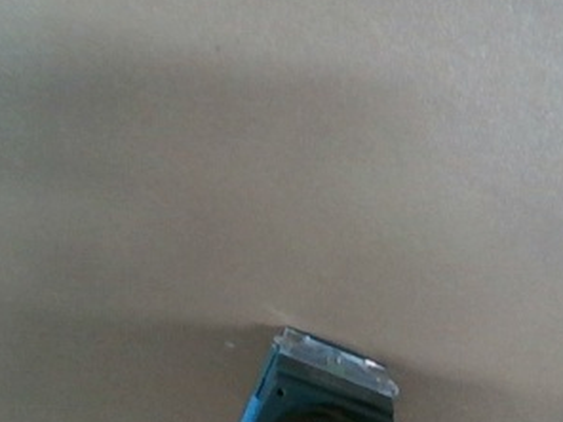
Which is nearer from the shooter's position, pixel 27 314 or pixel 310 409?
pixel 310 409

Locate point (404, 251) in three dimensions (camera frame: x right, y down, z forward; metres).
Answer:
(0.036, 0.012, 0.211)

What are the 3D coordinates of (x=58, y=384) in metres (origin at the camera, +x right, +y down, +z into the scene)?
(-0.067, 0.053, 0.229)

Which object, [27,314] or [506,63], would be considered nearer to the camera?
[506,63]

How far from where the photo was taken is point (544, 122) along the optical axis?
0.655 ft

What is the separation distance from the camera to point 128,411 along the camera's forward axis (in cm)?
22.9

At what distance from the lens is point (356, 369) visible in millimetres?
212

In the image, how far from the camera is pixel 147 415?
22.8 cm

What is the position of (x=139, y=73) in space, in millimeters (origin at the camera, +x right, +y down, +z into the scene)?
(-38, -38, 207)

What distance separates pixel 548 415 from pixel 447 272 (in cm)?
5.6

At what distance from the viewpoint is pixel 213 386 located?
225 millimetres

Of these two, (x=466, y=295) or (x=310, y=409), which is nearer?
(x=310, y=409)

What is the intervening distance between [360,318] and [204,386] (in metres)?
0.052

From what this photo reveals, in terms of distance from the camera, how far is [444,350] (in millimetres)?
216

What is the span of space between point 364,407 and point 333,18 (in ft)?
0.347

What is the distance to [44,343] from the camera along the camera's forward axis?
0.226m

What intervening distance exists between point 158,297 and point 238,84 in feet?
0.218

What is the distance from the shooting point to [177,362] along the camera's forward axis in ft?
0.735

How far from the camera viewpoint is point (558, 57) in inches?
7.72

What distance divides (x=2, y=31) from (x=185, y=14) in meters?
0.050

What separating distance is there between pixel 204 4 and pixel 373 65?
0.159ft
